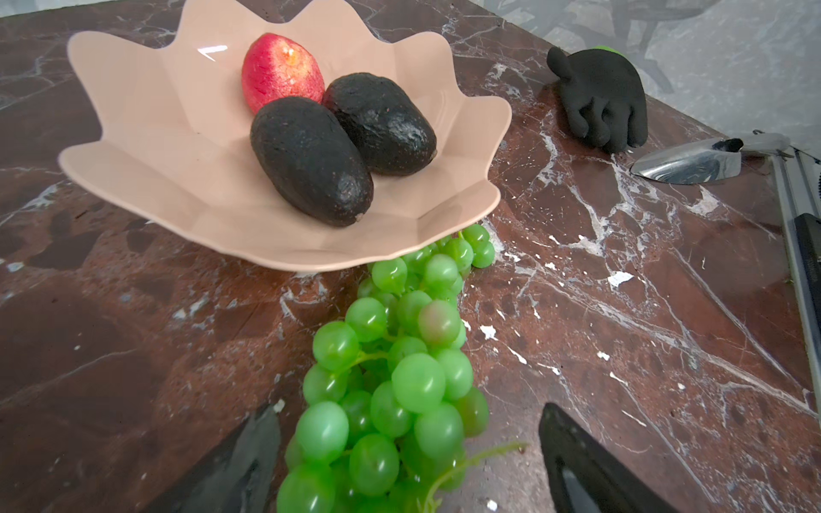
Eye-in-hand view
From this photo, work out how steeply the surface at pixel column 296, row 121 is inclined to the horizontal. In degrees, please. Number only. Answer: 11
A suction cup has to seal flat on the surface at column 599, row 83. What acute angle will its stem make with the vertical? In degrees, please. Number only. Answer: 16
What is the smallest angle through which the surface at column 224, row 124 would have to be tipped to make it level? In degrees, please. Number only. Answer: 32
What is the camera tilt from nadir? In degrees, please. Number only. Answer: 36
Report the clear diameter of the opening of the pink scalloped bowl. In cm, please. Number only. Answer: 23.6
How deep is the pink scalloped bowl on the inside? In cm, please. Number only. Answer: 6.0
